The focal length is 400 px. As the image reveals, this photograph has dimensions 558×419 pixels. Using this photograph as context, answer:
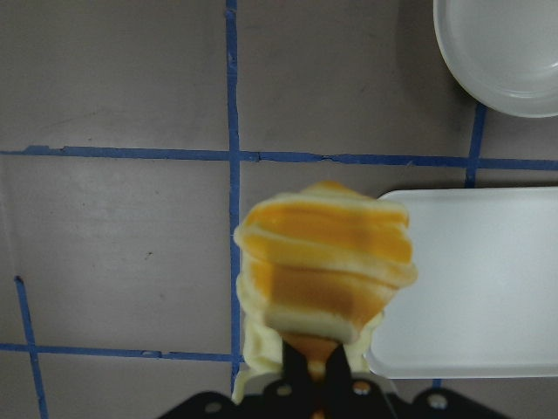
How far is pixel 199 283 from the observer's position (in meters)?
0.45

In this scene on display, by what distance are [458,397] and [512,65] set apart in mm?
361

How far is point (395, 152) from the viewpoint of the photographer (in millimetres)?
403

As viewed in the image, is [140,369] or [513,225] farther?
[140,369]

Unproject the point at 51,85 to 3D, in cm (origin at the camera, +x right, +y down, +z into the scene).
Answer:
(-22.8, -11.9, 39.4)

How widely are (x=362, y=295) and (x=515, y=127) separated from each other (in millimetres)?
328

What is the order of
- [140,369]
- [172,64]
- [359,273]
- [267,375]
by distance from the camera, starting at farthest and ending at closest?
[140,369] → [172,64] → [359,273] → [267,375]

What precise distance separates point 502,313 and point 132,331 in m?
0.42

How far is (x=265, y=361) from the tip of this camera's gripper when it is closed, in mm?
19

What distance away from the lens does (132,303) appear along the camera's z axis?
461mm

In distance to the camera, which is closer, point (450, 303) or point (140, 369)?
point (450, 303)

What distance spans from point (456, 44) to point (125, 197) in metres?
0.36

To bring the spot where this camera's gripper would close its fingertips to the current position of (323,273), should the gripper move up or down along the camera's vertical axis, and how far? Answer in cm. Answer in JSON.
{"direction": "up", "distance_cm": 3.5}

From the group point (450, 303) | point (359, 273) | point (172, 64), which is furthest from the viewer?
point (450, 303)

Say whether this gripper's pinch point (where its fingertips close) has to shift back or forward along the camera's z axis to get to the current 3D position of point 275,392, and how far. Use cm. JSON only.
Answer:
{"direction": "back", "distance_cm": 4.8}

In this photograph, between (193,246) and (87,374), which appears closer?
(193,246)

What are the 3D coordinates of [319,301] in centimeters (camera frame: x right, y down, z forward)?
(1.3, 3.5, 15.1)

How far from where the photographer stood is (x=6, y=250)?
0.45 m

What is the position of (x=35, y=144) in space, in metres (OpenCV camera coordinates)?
(-0.255, -0.064, 0.411)

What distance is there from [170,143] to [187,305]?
0.18 m

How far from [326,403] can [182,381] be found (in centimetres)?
43.0

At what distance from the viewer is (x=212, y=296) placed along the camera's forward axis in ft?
1.49

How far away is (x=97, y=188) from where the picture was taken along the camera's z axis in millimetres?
423

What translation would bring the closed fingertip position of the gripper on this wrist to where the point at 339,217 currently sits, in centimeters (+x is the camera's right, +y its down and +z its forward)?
(1.1, -5.6, 0.2)

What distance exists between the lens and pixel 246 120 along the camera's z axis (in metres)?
0.40

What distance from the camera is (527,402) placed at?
48.3 centimetres

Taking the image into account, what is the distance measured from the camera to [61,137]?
1.339 ft
